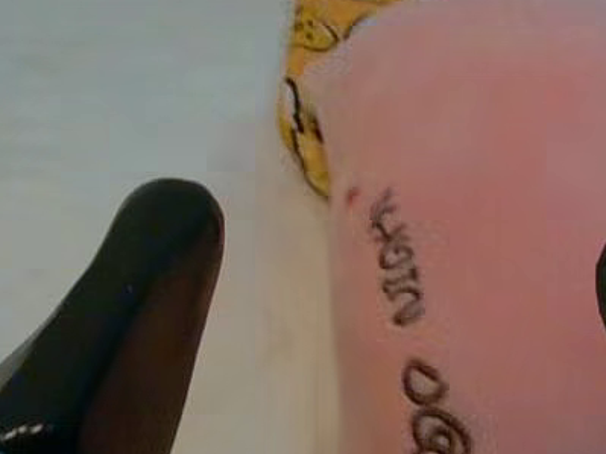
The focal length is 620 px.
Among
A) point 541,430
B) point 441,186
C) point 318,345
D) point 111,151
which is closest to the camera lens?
point 541,430

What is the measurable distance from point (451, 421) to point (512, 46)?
16.7 cm

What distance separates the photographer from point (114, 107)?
49.7 cm

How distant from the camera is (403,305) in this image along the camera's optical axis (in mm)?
200

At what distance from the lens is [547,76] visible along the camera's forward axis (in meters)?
0.236

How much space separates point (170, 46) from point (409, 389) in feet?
1.639

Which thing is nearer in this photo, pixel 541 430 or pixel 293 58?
pixel 541 430

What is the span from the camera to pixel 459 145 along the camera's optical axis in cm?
22.8

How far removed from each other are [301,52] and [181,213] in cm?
52.9

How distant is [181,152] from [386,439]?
0.315 meters

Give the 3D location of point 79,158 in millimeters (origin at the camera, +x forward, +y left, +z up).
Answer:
(434, 150, 46)

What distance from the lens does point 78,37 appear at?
59.8 centimetres

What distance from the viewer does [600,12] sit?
266 millimetres

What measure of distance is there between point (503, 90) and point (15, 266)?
26.5 cm

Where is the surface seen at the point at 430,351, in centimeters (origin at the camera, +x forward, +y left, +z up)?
(18.2, -3.8, -3.7)

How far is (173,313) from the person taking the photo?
8.2 cm

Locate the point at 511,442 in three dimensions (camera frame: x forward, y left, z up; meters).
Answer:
(0.157, -0.054, -0.055)

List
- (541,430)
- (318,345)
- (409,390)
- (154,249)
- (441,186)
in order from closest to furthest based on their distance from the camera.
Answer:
(154,249) → (541,430) → (409,390) → (441,186) → (318,345)

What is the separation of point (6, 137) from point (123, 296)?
16.66 inches

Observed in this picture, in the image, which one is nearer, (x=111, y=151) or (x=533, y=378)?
(x=533, y=378)

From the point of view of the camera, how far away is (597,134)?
0.205m

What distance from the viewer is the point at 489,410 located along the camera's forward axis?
0.163 m
